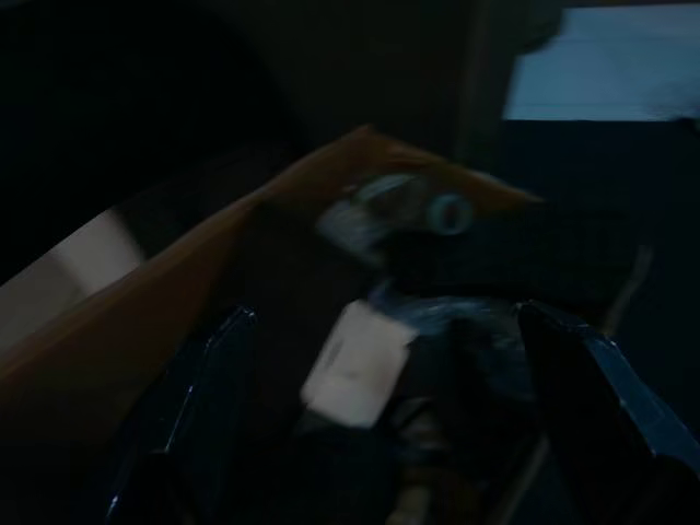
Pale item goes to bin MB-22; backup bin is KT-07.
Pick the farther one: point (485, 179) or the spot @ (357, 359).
Point (485, 179).
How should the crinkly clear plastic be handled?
Pinch a loose fold gently
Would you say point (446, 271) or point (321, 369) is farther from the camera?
Point (446, 271).
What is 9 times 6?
9 times 6 is 54.
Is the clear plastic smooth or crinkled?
Crinkled
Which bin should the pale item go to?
The pale item should go to bin MB-22.
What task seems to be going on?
Reaching into a box of clutter
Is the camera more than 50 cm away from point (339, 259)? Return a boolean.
False
